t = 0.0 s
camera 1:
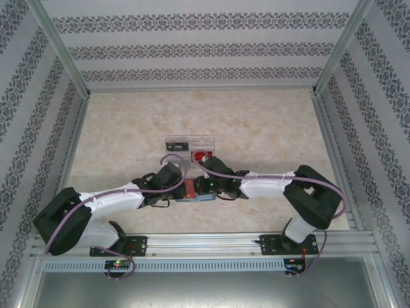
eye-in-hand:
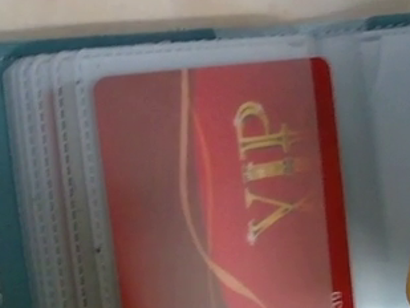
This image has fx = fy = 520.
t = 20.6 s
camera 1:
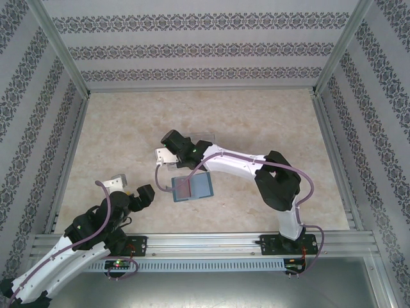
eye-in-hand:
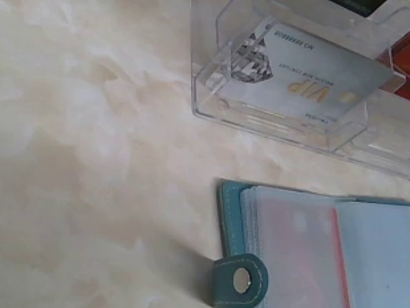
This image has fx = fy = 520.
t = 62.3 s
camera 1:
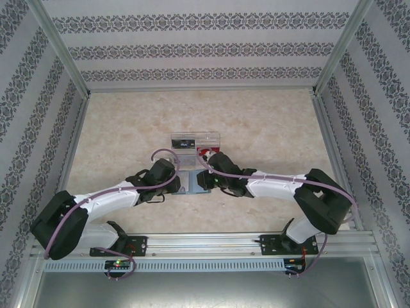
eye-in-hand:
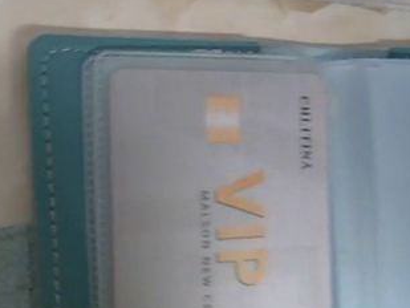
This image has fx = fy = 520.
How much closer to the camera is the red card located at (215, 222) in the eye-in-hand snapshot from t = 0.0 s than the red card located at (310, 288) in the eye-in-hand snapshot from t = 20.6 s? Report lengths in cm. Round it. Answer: 16
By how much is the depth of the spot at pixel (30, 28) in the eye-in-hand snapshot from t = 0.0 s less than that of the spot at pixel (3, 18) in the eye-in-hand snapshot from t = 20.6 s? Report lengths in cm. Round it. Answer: 13
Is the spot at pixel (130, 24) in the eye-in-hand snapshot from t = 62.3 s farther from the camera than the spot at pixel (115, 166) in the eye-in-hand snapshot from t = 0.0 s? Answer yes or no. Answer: Yes
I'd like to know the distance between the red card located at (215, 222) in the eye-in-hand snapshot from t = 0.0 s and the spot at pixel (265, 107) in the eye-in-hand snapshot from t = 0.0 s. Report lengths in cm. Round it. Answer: 3
